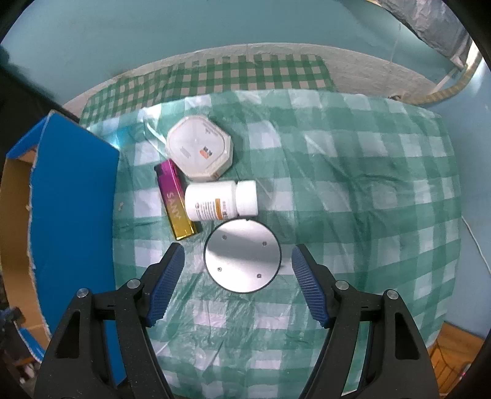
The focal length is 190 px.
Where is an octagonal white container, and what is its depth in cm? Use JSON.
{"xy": [199, 147], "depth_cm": 16.5}
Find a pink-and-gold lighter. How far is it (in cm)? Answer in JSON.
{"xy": [176, 203], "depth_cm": 17.0}
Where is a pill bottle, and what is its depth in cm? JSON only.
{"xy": [221, 200], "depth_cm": 14.5}
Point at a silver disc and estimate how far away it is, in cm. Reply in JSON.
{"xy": [242, 256], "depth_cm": 13.9}
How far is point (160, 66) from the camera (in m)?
0.611
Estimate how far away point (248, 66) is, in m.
0.576
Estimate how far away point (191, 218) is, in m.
0.153
